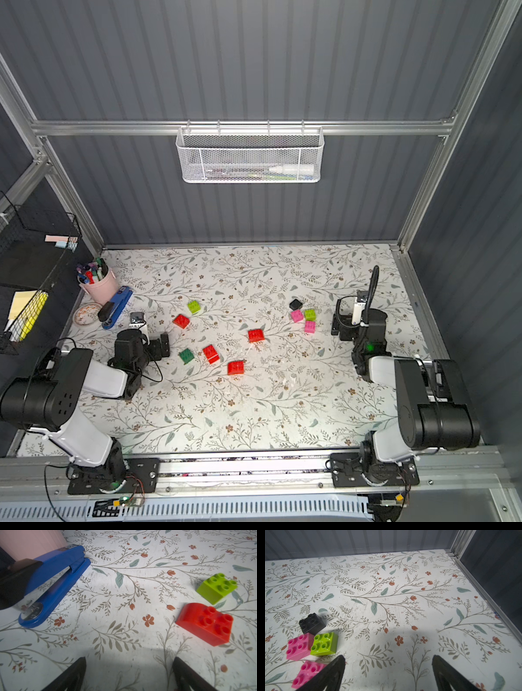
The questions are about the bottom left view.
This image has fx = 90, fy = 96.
hmm, the red brick seen at x=206, y=624... left of my hand or right? Reply in plain English. -> I'd say right.
distance from camera to the red brick seen at x=206, y=624, in cm? Roughly is fine. Reply in plain English. -> I'd say 10 cm.
Using the camera on the wrist, should the hand be nudged up or down to point right at the red brick seen at x=206, y=624? Reply in plain English. -> Direction: up.
